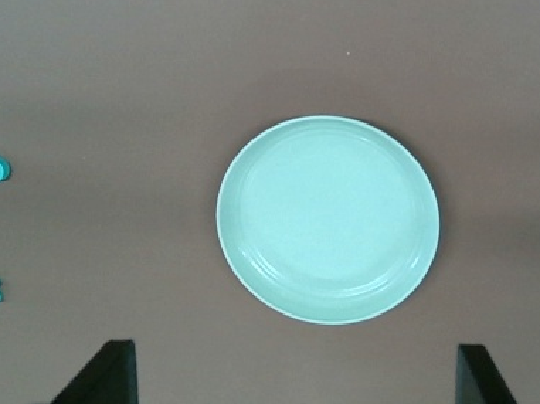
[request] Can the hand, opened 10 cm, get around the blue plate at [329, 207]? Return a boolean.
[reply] False
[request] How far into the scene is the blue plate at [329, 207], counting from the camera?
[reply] 19.8 in.
